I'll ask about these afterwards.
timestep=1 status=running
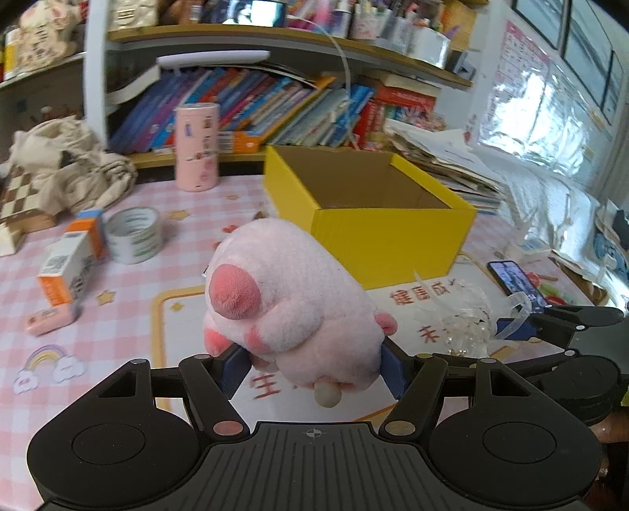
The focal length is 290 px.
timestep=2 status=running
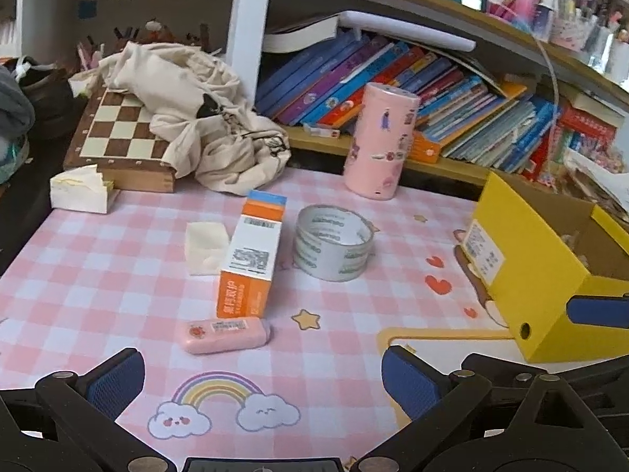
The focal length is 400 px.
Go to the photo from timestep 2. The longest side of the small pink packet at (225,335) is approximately 7 cm.
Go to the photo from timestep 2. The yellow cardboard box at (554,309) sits 30 cm from the camera.
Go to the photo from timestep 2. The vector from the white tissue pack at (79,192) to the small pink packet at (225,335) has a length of 26 cm.
